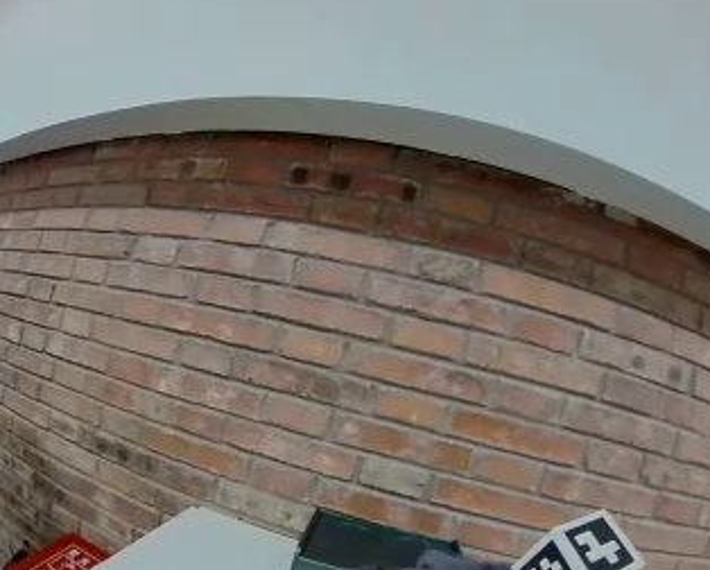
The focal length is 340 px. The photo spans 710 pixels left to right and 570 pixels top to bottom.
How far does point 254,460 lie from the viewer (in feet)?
1.728

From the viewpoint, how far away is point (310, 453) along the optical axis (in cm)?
51.4

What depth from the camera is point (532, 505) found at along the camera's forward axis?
1.409 feet

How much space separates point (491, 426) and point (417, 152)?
0.485 metres

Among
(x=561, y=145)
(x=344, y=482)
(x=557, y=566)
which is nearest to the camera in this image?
(x=557, y=566)

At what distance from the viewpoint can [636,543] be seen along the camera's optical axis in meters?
0.371

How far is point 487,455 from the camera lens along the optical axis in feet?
1.529

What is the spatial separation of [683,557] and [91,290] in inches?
53.67

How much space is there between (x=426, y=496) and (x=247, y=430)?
0.329m

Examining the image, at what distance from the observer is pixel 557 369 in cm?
48.5

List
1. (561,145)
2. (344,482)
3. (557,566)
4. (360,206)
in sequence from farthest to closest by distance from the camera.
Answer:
(360,206), (344,482), (561,145), (557,566)

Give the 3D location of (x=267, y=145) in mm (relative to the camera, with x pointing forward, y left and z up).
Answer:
(677, 166, 273)

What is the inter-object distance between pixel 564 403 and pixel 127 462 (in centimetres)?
84.2

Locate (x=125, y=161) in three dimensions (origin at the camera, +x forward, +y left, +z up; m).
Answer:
(0.752, 0.524, 0.315)

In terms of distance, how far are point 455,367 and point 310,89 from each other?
474mm

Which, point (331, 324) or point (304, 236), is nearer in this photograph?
point (331, 324)

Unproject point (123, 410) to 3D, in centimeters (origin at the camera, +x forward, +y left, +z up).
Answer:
(59.9, 48.2, -22.4)

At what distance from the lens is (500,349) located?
0.509m

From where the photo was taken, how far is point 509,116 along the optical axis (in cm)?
45.1

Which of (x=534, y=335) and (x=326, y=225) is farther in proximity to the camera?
(x=326, y=225)

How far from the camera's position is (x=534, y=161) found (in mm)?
493

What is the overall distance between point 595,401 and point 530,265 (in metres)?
0.251

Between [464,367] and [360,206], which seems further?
[360,206]
